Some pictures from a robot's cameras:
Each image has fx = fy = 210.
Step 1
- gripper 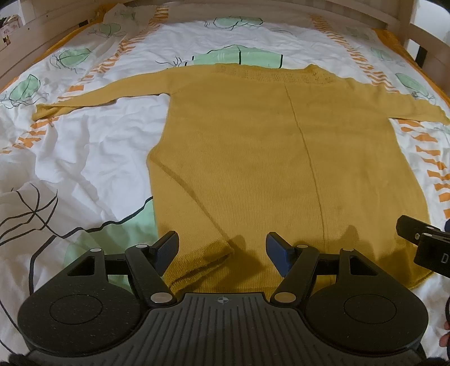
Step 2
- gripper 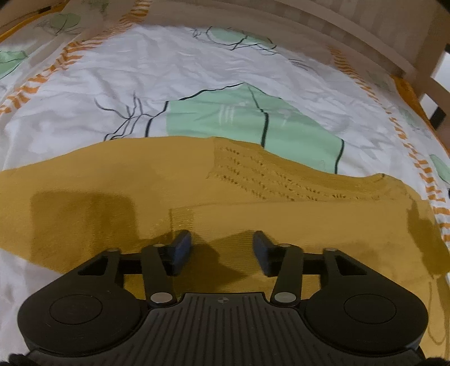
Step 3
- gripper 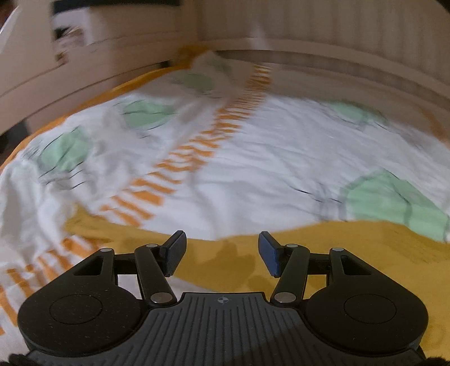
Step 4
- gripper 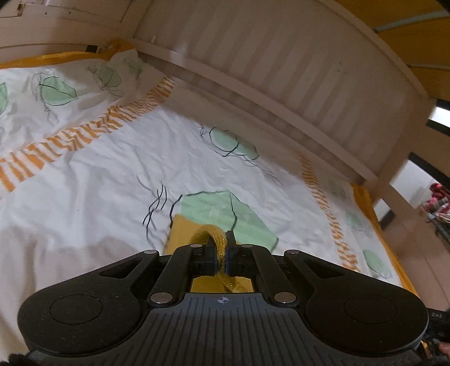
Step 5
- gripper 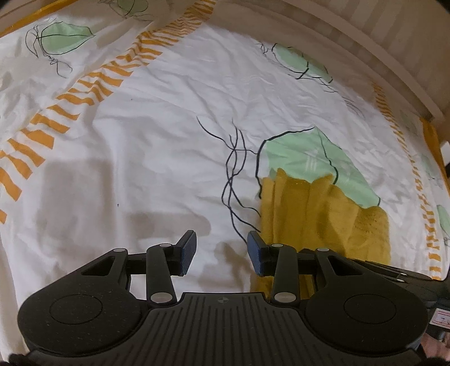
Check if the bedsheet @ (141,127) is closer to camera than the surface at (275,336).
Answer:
no
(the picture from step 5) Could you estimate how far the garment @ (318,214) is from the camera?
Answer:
9.2 in
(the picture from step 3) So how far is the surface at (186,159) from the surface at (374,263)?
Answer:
14.4 in
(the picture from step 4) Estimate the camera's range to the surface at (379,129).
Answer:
41.8 in
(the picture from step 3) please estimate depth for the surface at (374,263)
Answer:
8.0 in
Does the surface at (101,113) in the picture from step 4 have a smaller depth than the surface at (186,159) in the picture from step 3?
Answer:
no
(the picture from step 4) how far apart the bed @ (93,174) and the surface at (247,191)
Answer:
16.1 in
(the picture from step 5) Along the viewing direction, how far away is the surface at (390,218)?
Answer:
11.8 in
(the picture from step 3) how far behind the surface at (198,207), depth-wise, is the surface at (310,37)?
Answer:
18.9 in
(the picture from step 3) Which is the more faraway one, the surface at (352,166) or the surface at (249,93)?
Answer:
the surface at (249,93)
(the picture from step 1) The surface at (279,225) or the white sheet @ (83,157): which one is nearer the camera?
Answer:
the surface at (279,225)
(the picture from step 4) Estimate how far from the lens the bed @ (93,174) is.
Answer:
13.7 in
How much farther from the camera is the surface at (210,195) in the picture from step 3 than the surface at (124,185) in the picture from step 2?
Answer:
6.4 in
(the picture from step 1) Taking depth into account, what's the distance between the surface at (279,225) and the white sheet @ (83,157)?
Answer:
11.4 in
